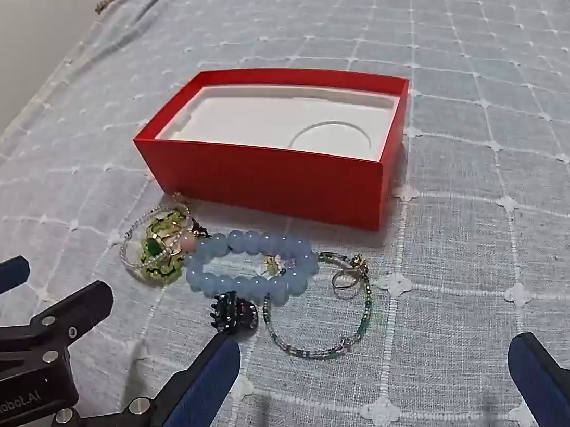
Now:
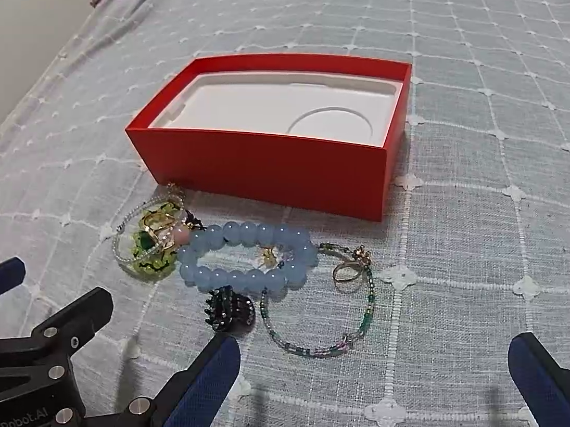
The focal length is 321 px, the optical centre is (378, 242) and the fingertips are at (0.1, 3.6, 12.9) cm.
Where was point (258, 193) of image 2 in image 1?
[262, 203]
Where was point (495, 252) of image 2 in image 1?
[487, 260]
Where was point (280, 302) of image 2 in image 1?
[282, 307]
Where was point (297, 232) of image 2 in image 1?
[299, 241]
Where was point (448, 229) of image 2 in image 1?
[443, 238]
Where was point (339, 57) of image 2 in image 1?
[339, 72]
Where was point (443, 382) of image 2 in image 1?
[436, 384]
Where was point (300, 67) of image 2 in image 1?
[301, 81]
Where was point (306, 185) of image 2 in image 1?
[308, 197]
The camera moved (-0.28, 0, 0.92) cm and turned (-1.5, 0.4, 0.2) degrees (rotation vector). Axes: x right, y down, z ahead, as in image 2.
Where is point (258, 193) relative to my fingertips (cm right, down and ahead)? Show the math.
Match in image 1: (262, 203)
Lens distortion: small
Corrected for the turn = (262, 203) rotated by (1.5, -0.4, -0.2) degrees = (259, 195)
Disparity in y = 195 − 193 = 2 px, too small to triangulate
Depth ≈ 18.9 cm
Right of the camera ≈ -7.5 cm
Down from the camera ≈ -3.1 cm
From the fingertips = (right, down, depth) − fingertips = (-7.5, -3.1, 18.9) − (0.1, 3.6, 12.9) = (-7.6, -6.7, 6.0) cm
Would the fingertips close on that exact spot? no
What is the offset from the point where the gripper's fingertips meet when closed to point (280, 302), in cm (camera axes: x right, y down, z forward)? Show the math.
Match in image 1: (282, 307)
Lens distortion: small
Corrected for the turn = (282, 307) rotated by (1.5, -0.4, -0.2) degrees = (280, 299)
Disparity in y = 299 − 302 = -3 px, too small to triangulate
Depth ≈ 15.9 cm
Right of the camera ≈ -5.1 cm
Down from the camera ≈ 3.1 cm
From the fingertips = (right, down, depth) − fingertips = (-5.1, 3.1, 15.9) − (0.1, 3.6, 12.9) = (-5.2, -0.5, 3.0) cm
Would the fingertips close on that exact spot? no
